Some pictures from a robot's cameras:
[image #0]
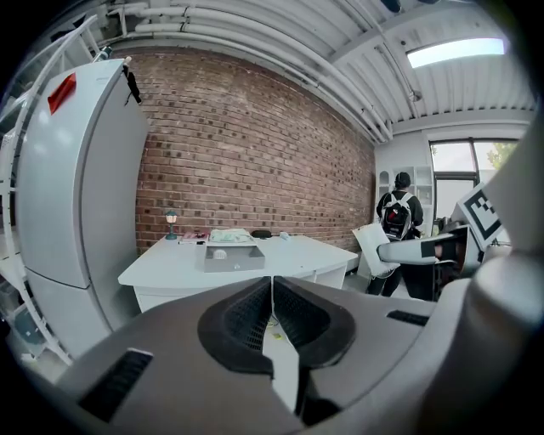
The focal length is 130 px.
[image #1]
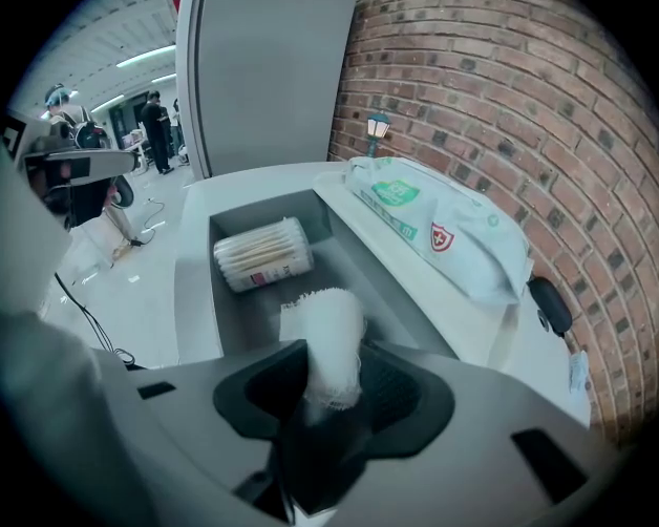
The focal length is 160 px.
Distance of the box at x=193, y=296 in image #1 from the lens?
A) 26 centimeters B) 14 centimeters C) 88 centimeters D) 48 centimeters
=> B) 14 centimeters
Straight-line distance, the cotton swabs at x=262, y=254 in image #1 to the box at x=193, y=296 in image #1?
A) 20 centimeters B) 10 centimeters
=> B) 10 centimeters
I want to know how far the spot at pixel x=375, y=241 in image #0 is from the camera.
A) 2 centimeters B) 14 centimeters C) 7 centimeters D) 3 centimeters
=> B) 14 centimeters
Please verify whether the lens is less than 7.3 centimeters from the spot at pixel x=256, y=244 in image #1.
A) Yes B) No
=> B) No
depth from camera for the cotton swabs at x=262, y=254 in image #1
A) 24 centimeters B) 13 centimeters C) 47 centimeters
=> B) 13 centimeters
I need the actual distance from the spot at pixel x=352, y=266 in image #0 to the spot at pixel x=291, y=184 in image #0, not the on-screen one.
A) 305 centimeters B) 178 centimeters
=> B) 178 centimeters
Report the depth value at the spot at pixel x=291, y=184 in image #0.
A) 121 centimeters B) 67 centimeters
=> A) 121 centimeters
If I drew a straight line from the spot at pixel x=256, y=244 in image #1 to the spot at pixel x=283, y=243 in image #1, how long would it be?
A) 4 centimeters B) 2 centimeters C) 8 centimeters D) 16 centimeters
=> B) 2 centimeters
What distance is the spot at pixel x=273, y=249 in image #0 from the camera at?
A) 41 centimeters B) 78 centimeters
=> B) 78 centimeters
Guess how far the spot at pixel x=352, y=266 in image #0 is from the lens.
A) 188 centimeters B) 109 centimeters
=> A) 188 centimeters
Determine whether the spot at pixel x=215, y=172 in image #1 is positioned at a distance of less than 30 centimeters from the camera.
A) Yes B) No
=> B) No
